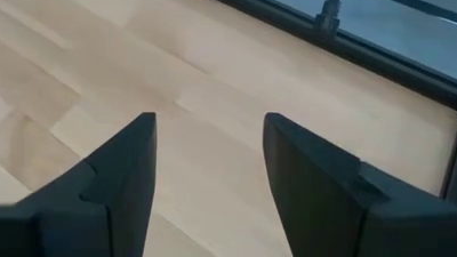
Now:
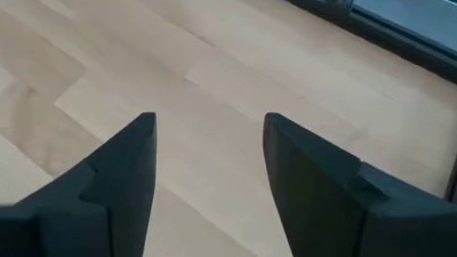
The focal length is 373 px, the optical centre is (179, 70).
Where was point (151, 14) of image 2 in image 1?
[143, 42]
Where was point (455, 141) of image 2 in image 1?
[443, 161]
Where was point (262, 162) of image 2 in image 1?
[251, 186]
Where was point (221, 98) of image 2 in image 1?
[211, 123]
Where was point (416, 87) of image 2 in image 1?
[403, 108]
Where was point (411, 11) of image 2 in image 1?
[410, 31]
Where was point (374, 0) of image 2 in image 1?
[372, 21]
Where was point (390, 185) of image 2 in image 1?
on the gripper
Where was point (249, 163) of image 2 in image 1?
[239, 187]
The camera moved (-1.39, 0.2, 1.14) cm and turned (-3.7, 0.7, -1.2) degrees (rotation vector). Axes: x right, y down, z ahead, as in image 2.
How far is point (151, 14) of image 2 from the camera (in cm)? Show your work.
In image 1: (143, 42)
Lens distortion: small
Corrected for the turn = (143, 42) rotated by (3.7, -0.7, 1.2) degrees = (139, 17)
Shift in x = 139 − 151 = -12 px
Pixels from centre = 139 − 179 = -40 px
Depth = (focal length × move right − pixels from centre × move ahead) / shift = (373 × (-1.39) − (-40) × 1.14) / (-12) = (-518.47 − (-45.6)) / (-12) = -472.87 / (-12) = 39.4 cm
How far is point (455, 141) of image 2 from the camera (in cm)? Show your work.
In image 1: (443, 161)
Lens distortion: small
Corrected for the turn = (443, 161) rotated by (3.7, -0.7, 1.2) degrees = (431, 140)
Shift in x = 431 − 455 = -24 px
Pixels from centre = 431 − 179 = 252 px
Depth = (focal length × move right − pixels from centre × move ahead) / shift = (373 × (-1.39) − 252 × 1.14) / (-24) = (-518.47 − 287.28) / (-24) = -805.75 / (-24) = 33.6 cm
